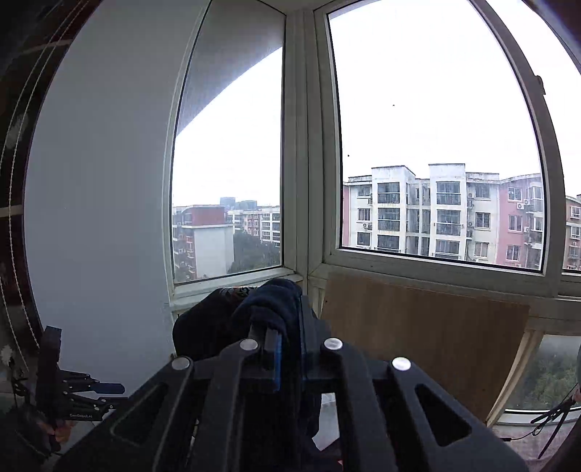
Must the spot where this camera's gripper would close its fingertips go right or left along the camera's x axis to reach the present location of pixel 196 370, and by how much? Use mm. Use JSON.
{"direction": "left", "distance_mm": 34}

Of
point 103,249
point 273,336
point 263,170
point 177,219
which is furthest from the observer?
point 263,170

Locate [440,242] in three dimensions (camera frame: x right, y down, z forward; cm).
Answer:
(38.8, 0.4, 48.8)

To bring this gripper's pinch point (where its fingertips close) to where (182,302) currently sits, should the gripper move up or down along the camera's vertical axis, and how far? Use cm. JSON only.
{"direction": "down", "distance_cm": 10.8}

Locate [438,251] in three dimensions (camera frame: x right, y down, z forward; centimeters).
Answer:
(38.4, 2.6, 49.1)

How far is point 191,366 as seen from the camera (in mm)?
63

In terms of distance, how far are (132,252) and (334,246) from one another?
49.1 cm

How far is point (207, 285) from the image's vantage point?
1.723 feet

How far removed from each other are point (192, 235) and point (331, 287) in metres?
0.374

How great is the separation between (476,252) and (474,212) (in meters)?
0.101

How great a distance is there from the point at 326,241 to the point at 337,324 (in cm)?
23.1

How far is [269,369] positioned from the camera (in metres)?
0.067

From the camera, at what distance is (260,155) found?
67.7 centimetres

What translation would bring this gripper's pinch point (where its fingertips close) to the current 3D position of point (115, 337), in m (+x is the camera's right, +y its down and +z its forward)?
(-0.341, 0.149, 0.174)

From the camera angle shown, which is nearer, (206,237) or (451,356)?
(451,356)

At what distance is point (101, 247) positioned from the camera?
11.57 inches

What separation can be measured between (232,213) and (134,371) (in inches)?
19.11

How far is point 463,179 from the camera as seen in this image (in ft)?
1.436

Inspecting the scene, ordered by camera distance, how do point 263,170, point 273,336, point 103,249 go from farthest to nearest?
point 263,170, point 103,249, point 273,336

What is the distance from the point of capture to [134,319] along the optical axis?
343mm

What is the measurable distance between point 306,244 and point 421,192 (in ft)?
1.210

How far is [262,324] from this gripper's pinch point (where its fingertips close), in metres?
0.039

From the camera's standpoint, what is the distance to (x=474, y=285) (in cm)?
35.3

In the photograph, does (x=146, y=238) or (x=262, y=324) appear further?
(x=146, y=238)

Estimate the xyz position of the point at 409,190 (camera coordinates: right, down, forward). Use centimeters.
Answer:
(32.1, -13.8, 53.9)

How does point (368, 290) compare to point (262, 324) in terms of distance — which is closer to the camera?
point (262, 324)

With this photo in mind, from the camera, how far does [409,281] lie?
0.450 metres
